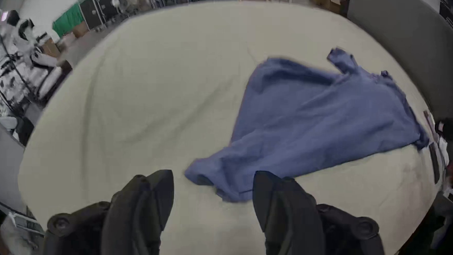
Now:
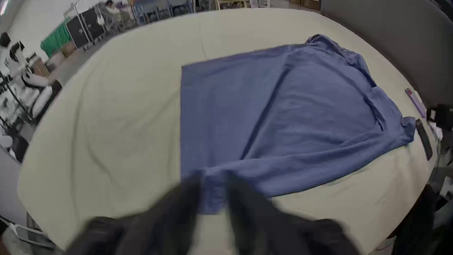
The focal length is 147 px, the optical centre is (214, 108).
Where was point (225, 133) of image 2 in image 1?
[276, 147]
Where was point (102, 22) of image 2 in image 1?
[116, 4]
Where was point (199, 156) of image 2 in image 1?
[247, 173]
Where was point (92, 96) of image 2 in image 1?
[105, 82]
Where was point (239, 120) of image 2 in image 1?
[289, 133]
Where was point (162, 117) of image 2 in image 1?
[198, 119]
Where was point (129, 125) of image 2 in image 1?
[154, 125]
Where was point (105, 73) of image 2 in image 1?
[121, 57]
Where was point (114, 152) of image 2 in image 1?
[135, 157]
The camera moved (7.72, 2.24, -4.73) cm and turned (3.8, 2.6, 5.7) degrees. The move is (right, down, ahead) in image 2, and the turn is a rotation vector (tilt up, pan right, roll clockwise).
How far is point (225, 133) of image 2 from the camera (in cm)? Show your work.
Same point in image 1: (276, 147)
Lens distortion: too large to triangulate
Estimated depth ≈ 27.2 cm
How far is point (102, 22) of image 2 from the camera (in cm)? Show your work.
Same point in image 1: (116, 4)
Lens distortion: too large to triangulate
Estimated depth ≈ 244.2 cm
